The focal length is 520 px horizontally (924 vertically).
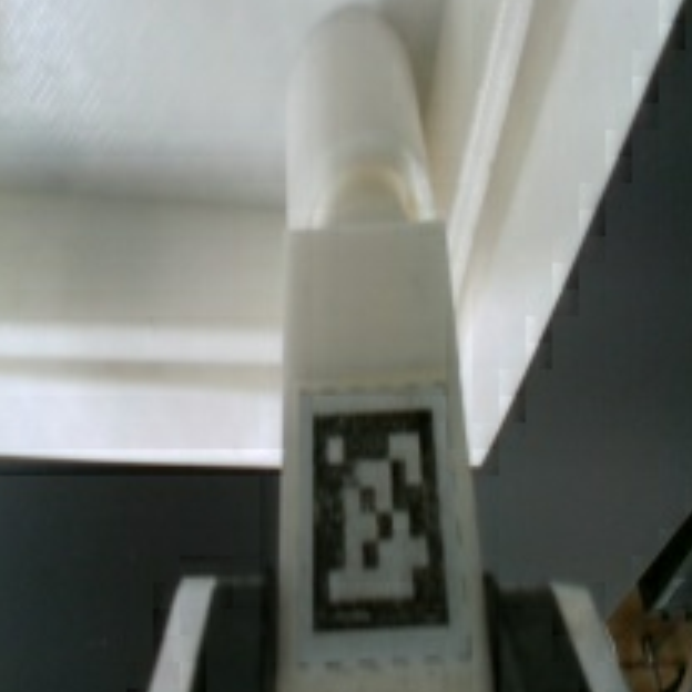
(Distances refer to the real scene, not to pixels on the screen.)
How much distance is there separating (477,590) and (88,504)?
0.592 ft

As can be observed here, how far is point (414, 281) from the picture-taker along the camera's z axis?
83mm

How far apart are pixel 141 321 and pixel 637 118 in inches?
5.34

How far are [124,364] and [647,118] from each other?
0.475 ft

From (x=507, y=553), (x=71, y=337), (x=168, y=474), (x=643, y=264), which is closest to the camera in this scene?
(x=71, y=337)

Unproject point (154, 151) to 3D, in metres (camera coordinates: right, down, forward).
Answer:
(-0.049, -0.028, 0.135)

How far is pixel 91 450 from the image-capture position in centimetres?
14.3

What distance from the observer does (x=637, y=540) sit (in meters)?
0.265

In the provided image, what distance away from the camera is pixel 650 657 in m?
2.198

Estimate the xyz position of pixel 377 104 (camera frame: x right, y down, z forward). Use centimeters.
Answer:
(0.7, -3.0, 11.5)

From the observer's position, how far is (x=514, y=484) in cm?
22.9

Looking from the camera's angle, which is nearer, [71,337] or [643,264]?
[71,337]

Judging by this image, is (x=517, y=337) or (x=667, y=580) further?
(x=667, y=580)

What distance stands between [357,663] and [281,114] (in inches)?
3.43

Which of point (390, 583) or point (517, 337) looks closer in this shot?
point (390, 583)

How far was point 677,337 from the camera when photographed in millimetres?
192

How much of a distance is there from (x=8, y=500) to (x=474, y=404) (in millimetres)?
175

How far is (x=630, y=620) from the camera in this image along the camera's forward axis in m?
2.095

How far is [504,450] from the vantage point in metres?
0.216

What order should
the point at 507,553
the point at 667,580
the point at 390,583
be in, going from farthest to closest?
the point at 667,580 → the point at 507,553 → the point at 390,583

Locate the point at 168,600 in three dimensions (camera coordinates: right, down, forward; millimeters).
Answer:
(-84, 68, 250)

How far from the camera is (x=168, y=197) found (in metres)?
0.142
